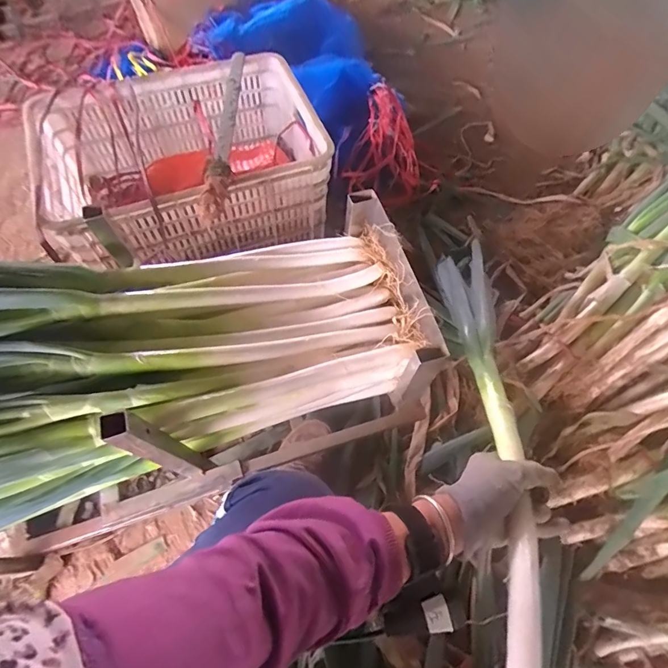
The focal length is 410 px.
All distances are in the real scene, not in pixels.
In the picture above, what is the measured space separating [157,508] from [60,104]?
28.50 inches

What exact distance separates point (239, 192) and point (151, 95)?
0.32 metres

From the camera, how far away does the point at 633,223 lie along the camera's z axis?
2.698ft

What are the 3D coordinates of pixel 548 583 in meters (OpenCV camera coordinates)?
(0.324, 0.375, 0.624)

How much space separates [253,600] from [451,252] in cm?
90.2

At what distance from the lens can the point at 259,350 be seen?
0.53m

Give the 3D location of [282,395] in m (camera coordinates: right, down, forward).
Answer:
(-0.065, 0.078, 0.526)

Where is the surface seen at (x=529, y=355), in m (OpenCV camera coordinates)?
(0.376, 0.042, 0.795)

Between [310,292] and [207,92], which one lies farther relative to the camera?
[207,92]

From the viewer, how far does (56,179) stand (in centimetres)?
73.5

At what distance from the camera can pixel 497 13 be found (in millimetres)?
1538

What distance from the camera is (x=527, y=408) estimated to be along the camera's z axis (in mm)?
729

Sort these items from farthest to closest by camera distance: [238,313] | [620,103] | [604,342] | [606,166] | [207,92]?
[620,103] → [606,166] → [207,92] → [604,342] → [238,313]

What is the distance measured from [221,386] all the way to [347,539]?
0.824 feet

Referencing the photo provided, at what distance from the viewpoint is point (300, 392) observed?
540mm

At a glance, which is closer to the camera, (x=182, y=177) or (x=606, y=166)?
(x=182, y=177)

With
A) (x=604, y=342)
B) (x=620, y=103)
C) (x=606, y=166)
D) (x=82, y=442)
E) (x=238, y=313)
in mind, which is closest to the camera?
(x=82, y=442)

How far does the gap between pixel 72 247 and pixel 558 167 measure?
1.18 metres

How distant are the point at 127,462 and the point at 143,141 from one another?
71.1cm

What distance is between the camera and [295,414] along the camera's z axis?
59.1cm

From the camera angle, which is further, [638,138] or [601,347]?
[638,138]

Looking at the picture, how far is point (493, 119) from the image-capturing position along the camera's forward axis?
1287mm

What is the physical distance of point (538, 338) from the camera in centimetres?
81.9
